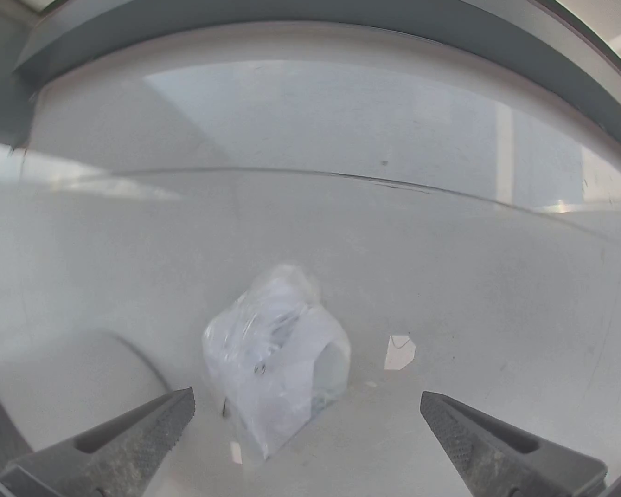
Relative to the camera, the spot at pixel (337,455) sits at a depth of 20.5cm.
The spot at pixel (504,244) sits 18.5cm from the camera.
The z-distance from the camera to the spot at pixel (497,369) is 18.8cm.
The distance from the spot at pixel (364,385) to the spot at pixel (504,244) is 18.9cm.
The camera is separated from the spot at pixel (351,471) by 19.9cm.
